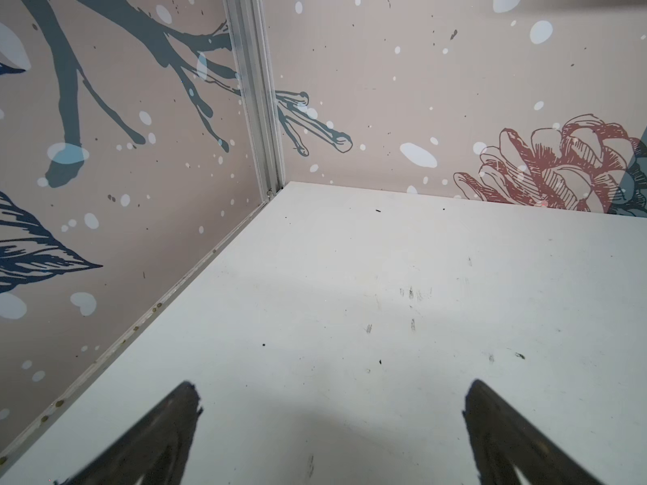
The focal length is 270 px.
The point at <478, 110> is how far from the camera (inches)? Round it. Estimated at 15 inches.
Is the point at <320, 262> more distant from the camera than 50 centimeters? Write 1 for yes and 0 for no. 0
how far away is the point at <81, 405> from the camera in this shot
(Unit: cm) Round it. It's 21 centimeters away.
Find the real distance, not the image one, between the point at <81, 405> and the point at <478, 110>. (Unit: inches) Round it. About 21 inches.
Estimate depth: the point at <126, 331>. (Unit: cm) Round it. Somewhere near 32 centimeters.
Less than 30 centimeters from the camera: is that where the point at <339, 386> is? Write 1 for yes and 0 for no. 1
